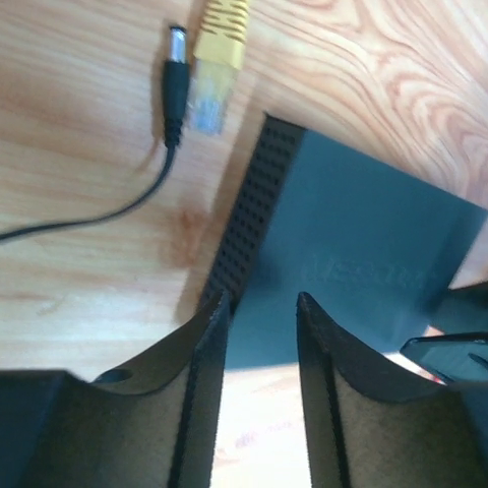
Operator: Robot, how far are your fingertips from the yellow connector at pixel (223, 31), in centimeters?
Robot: about 9.1 cm
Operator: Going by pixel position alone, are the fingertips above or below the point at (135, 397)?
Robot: above
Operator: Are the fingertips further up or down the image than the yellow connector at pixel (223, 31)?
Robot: down
